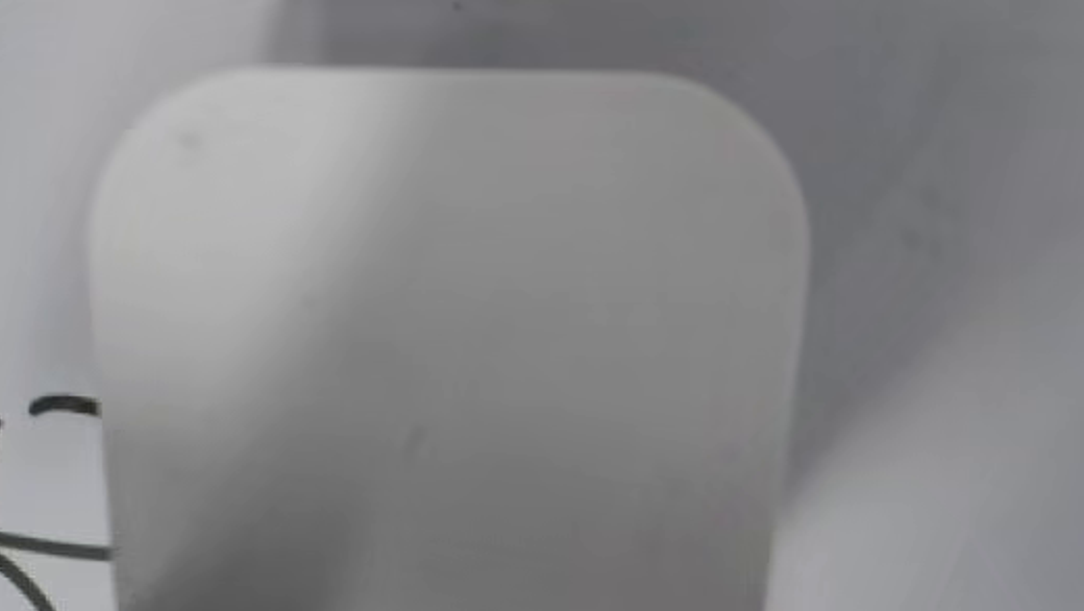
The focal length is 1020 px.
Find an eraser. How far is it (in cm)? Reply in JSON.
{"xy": [447, 520], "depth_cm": 9.8}
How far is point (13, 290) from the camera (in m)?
0.150
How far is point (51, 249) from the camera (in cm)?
14.7
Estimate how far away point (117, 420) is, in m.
0.096
